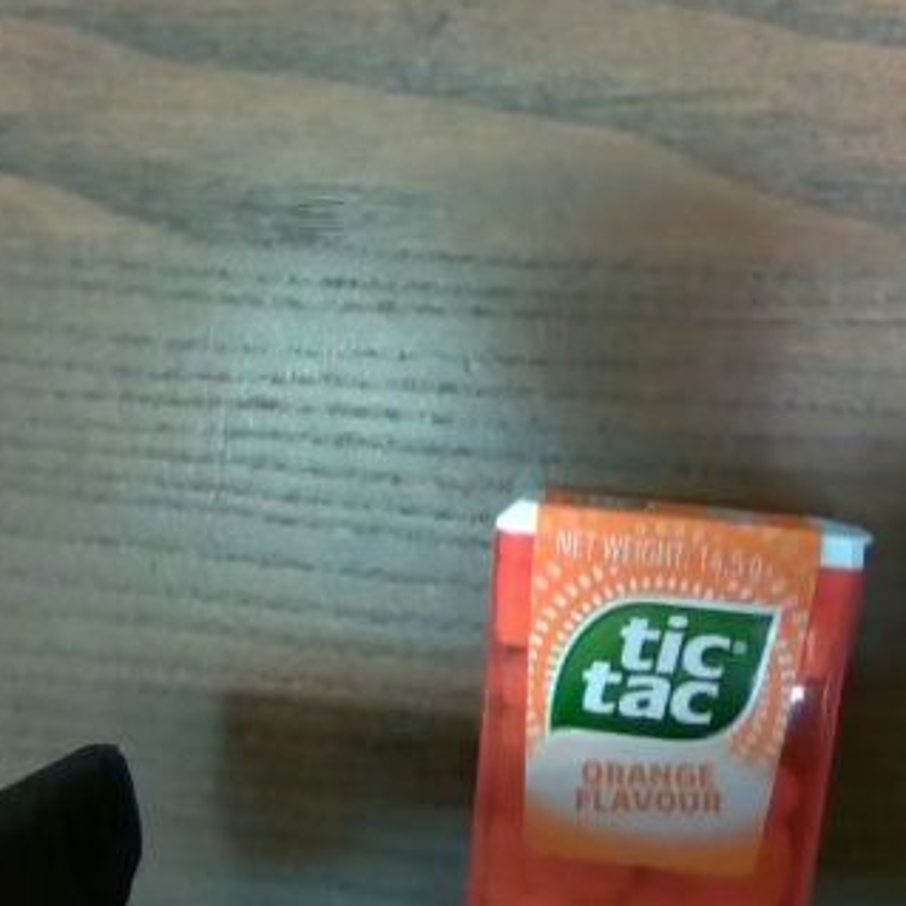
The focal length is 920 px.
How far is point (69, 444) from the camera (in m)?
0.109
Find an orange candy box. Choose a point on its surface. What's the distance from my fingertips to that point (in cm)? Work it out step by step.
Where the fingertips would meet: at (553, 817), depth ≈ 9.6 cm
Orange candy box: at (663, 745), depth ≈ 9.3 cm
Forward = object depth - fingertip depth = 9.3 - 9.6 = -0.3 cm
Right of the fingertips ≈ 1.1 cm
Down from the fingertips ≈ -0.9 cm
Total distance = √(forward² + right² + down²) = √((-0.3)² + 1.1² + (-0.9)²) = 1.5 cm
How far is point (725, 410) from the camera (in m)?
0.106
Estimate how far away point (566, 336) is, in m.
0.106
